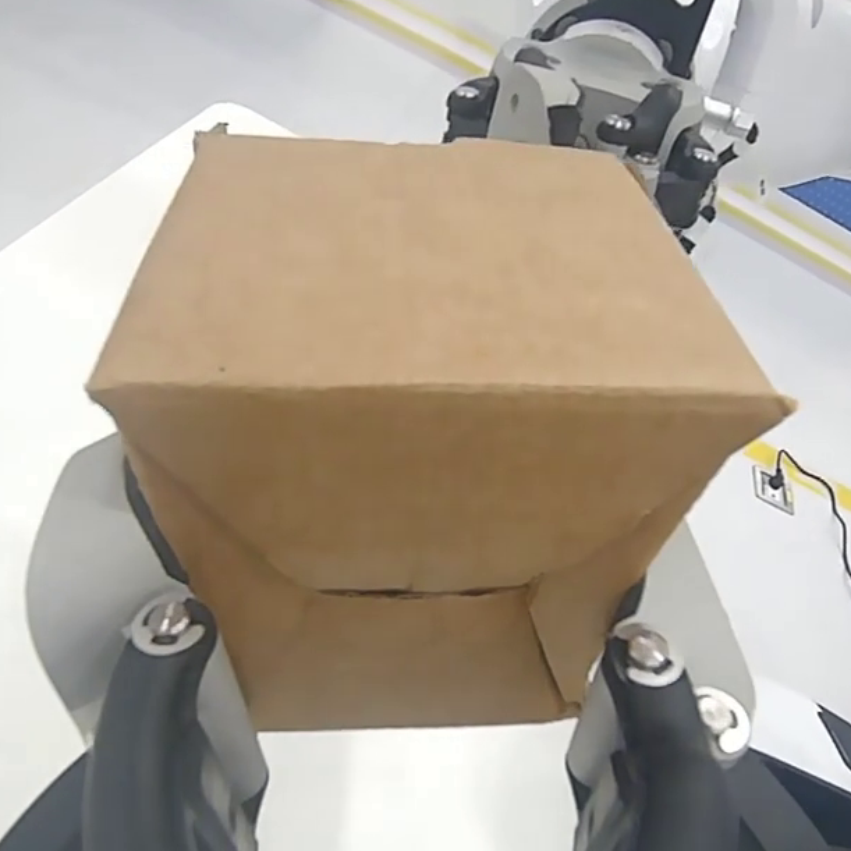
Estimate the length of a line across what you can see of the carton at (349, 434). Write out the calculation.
Real size ≈ 6.6 cm
Endpoints: (117, 427), (742, 447)
Size in pixels = √((742 - 117)² + (447 - 427)²) = 625 px
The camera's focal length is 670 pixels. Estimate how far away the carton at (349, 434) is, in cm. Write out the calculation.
Distance = focal length · real size / size in pixels = 670 · 6.6 / 625 = 7.1 cm
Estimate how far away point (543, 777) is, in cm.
40.0
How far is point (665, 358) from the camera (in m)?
0.068
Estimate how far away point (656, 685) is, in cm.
8.7
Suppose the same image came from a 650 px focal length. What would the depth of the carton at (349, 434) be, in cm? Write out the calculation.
Distance = focal length · real size / size in pixels = 650 · 6.6 / 625 = 6.9 cm
